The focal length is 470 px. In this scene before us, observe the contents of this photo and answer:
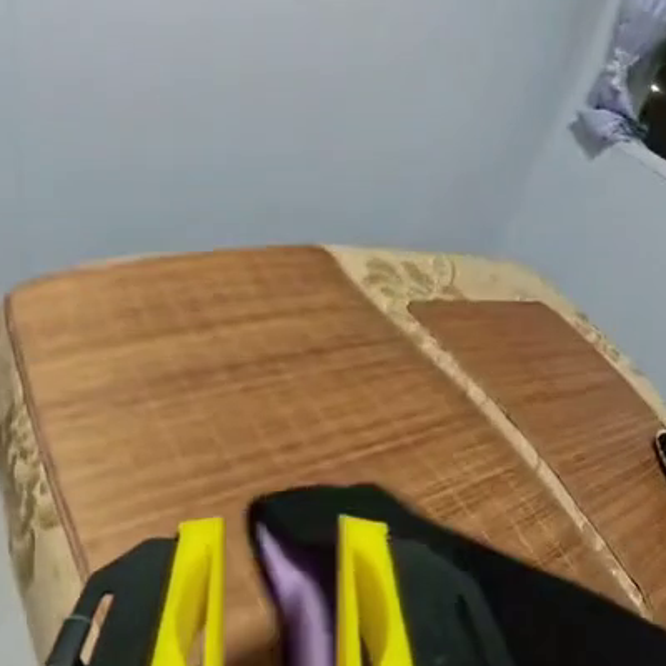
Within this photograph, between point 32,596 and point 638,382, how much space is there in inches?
67.72

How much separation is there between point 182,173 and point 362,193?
31.94 inches

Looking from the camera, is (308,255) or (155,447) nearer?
(155,447)

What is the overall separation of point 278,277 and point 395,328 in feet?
0.99

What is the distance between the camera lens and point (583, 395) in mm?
1191

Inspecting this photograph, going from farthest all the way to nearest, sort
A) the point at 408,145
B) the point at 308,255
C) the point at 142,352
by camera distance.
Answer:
the point at 408,145, the point at 308,255, the point at 142,352

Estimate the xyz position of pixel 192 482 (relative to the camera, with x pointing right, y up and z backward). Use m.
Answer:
(-0.200, -0.203, -0.622)

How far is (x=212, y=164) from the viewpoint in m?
1.81

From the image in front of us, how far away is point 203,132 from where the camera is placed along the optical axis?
1713 mm

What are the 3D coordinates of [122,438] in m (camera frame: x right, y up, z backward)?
(-0.317, -0.143, -0.654)

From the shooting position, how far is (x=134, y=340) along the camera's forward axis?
0.85 m

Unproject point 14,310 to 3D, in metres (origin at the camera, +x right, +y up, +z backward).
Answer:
(-0.627, 0.096, -0.842)

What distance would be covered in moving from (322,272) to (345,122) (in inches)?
40.29

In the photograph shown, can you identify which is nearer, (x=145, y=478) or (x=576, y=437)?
(x=145, y=478)

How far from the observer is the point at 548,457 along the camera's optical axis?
0.92m

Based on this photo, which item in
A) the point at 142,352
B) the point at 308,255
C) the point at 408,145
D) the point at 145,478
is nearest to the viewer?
the point at 145,478

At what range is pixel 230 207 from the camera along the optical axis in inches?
77.13

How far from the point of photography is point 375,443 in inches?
31.17

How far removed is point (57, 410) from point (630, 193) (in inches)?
103.23

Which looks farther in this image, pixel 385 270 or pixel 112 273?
pixel 385 270

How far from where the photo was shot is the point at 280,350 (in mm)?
938

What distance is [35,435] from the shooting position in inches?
24.31

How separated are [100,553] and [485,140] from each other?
8.031 feet
